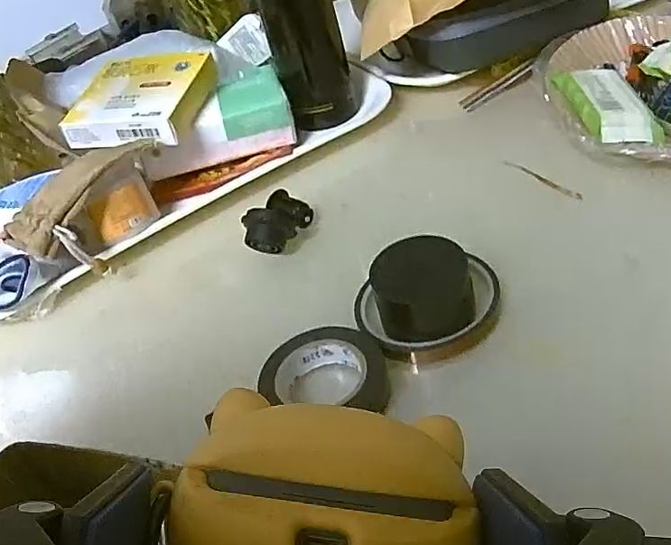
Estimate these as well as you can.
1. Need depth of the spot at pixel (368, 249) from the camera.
approximately 18.8 in
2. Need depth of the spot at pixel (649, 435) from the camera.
approximately 12.3 in
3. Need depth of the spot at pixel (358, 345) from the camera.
approximately 15.0 in
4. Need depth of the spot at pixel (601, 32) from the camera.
approximately 23.0 in
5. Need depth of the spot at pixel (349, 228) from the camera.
approximately 19.7 in
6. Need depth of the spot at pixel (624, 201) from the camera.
approximately 17.6 in
